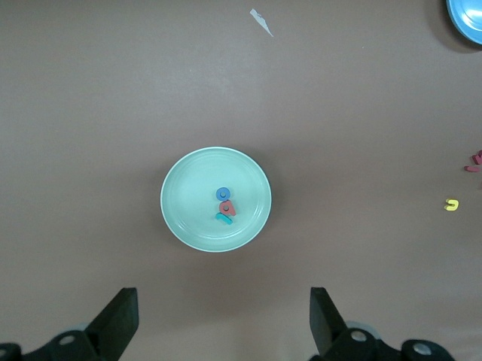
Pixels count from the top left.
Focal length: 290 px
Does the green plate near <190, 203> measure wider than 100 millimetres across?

yes

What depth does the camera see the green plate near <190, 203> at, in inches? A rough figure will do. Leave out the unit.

21

